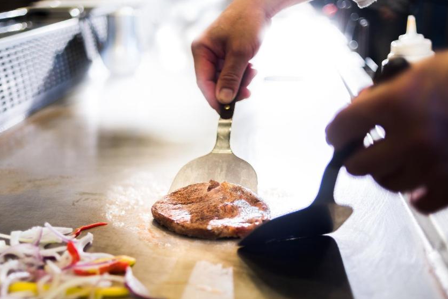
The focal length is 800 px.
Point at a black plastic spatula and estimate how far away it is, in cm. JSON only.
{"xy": [324, 198], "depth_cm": 76.0}
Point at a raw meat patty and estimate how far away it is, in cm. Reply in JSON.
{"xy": [211, 210], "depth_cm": 82.3}
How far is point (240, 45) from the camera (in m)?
0.892
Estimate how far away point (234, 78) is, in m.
0.880
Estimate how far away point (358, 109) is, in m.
0.629
